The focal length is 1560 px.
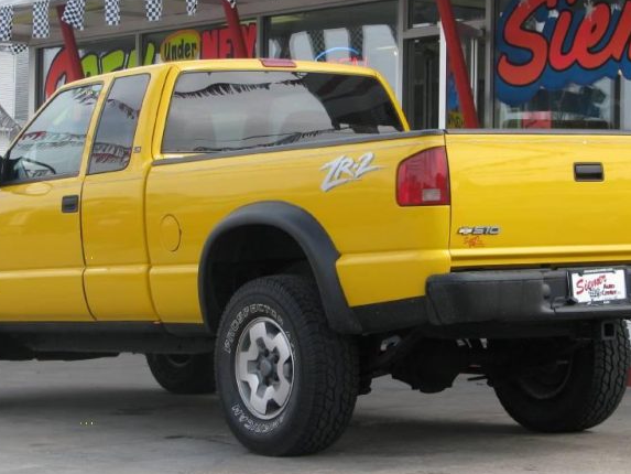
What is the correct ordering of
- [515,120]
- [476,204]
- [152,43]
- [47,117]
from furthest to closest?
[152,43]
[515,120]
[47,117]
[476,204]

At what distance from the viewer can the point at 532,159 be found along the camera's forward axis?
22.6 feet

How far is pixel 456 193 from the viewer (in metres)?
6.68

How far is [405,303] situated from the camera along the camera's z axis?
6747mm

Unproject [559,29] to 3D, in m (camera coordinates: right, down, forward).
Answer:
(2.30, -1.95, 14.59)

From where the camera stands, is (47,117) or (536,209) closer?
(536,209)

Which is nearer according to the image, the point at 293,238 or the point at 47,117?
the point at 293,238

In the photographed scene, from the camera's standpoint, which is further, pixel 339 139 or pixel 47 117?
pixel 47 117

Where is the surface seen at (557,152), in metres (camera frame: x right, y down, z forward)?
(1.09, -0.38, 6.97)

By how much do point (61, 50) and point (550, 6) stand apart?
29.0ft

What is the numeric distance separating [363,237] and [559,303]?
0.91 m

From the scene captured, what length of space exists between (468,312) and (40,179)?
3.31m

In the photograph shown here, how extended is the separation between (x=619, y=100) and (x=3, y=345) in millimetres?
6814

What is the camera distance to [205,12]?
18.4m

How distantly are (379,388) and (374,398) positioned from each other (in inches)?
28.1

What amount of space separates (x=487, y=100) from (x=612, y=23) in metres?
1.66

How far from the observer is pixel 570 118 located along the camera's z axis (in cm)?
1453

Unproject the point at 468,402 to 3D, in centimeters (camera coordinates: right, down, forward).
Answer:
(100, 108, 1016)

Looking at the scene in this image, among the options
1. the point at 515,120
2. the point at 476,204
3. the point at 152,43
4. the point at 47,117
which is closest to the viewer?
the point at 476,204

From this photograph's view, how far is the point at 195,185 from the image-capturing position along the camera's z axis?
773 cm

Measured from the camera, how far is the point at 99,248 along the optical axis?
27.3 feet

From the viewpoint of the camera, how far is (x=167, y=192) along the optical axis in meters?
7.91

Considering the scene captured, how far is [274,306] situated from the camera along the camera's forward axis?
23.8ft
